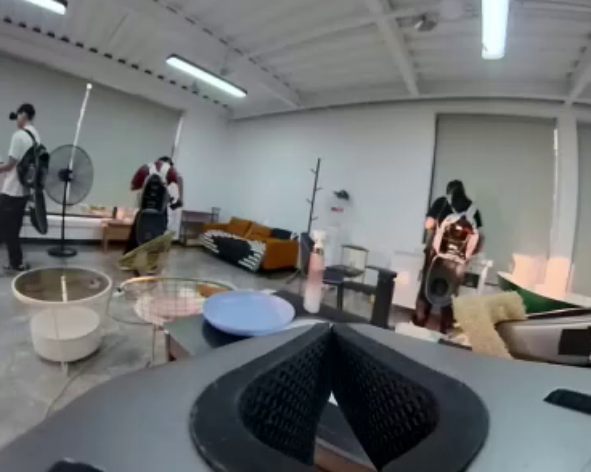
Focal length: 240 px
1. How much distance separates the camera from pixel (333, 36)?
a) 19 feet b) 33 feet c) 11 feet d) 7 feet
d
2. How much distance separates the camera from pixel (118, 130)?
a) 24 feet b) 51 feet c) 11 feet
c
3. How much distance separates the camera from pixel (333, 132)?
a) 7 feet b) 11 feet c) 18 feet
b
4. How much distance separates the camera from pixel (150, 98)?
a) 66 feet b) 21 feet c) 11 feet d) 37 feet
c
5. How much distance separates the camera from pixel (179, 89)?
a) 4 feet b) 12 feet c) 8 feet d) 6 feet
b
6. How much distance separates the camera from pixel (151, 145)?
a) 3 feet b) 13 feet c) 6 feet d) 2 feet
b
